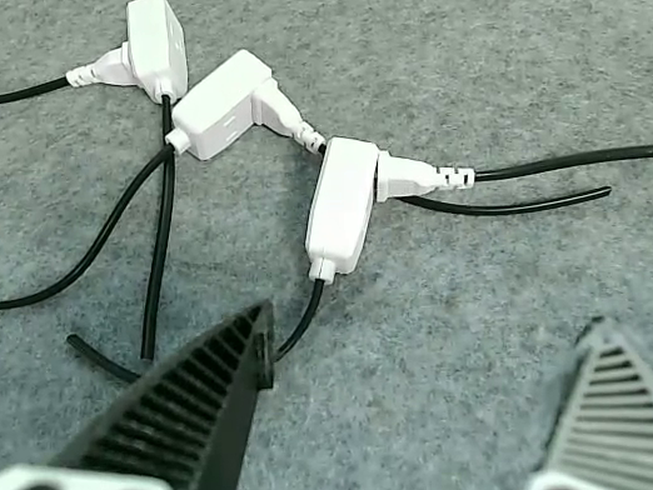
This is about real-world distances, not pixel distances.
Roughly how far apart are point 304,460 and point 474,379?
0.214 feet

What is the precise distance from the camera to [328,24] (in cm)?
29.8

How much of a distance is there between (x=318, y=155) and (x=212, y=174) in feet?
0.162

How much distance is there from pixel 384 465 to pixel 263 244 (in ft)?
0.320

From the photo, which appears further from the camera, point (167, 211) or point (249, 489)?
point (167, 211)

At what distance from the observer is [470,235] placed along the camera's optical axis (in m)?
0.230

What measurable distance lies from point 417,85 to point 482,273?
0.102 metres

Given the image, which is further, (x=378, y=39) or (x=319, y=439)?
(x=378, y=39)

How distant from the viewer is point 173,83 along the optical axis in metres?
0.266

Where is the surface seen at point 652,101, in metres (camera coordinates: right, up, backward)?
(0.144, 0.063, -0.257)

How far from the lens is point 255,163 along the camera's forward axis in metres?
0.257

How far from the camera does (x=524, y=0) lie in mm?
295

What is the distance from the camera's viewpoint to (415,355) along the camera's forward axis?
0.208 metres

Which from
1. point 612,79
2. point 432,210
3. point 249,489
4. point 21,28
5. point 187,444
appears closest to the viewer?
point 187,444

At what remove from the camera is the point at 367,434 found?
196 mm

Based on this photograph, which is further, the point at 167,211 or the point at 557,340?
the point at 167,211

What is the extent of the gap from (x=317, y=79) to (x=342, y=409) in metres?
0.161

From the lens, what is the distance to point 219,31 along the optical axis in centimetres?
30.1

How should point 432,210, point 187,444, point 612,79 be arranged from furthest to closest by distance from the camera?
point 612,79
point 432,210
point 187,444

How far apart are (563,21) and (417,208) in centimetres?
13.3

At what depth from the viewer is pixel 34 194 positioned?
25.6cm

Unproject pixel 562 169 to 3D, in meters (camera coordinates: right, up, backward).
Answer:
(0.099, 0.032, -0.243)

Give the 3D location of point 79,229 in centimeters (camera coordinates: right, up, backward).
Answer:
(-10.9, 0.7, -24.6)
